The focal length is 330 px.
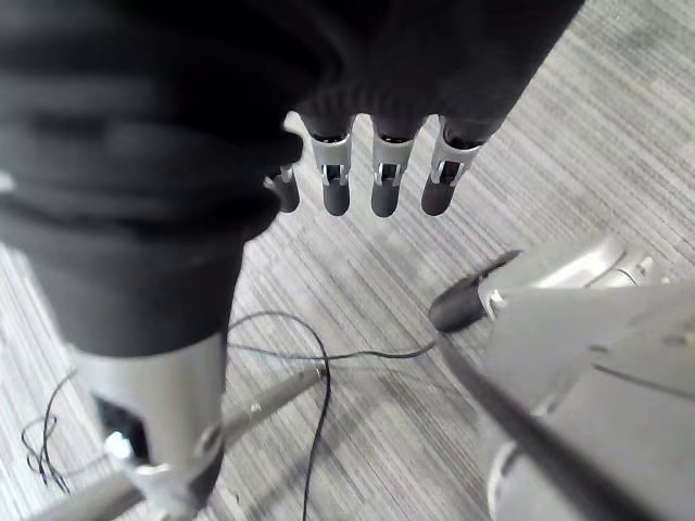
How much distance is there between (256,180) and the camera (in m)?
0.063

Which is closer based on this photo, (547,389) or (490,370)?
(547,389)

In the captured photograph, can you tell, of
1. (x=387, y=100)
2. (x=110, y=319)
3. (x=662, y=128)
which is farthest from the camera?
(x=662, y=128)

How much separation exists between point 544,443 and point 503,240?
45.7 centimetres

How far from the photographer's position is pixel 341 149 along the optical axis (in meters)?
0.167

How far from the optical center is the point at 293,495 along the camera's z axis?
0.636 metres

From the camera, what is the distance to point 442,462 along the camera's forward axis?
557 millimetres

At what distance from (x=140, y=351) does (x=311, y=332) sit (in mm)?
583

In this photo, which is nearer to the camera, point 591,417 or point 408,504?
point 591,417

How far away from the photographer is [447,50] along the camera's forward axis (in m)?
0.068

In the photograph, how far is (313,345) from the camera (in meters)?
0.636

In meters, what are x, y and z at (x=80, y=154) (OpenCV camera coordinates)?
(-0.037, -0.017, 0.047)

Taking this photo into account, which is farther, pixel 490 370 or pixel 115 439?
pixel 490 370

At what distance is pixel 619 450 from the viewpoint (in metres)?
0.117

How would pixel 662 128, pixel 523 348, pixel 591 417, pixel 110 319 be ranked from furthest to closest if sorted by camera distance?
pixel 662 128
pixel 523 348
pixel 591 417
pixel 110 319

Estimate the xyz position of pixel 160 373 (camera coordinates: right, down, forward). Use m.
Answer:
(-0.037, 0.021, 0.068)

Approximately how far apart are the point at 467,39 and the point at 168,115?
59 mm

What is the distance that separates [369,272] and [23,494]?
3.643 feet

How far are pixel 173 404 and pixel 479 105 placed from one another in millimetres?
109

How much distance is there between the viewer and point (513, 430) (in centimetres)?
16.5

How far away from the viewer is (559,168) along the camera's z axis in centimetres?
52.2

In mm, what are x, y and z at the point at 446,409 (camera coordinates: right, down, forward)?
(185, 233, 560)

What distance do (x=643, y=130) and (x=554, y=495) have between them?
0.593 meters
